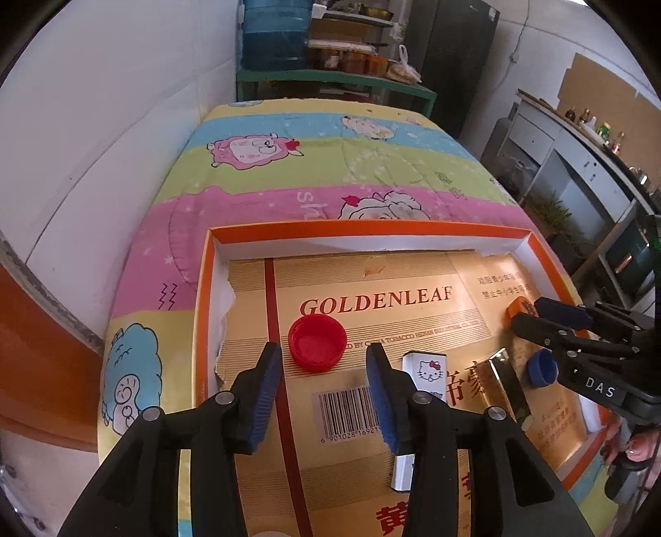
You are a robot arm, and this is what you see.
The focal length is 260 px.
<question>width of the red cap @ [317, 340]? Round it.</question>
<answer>Width-wise, the red cap @ [317, 340] comes in at 3 cm.</answer>
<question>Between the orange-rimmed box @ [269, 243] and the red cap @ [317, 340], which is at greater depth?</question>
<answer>Measured from the camera, the farther of the orange-rimmed box @ [269, 243] and the red cap @ [317, 340] is the orange-rimmed box.</answer>
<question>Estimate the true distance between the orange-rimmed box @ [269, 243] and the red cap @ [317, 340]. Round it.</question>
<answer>Taking depth into account, the orange-rimmed box @ [269, 243] and the red cap @ [317, 340] are 7 cm apart.</answer>
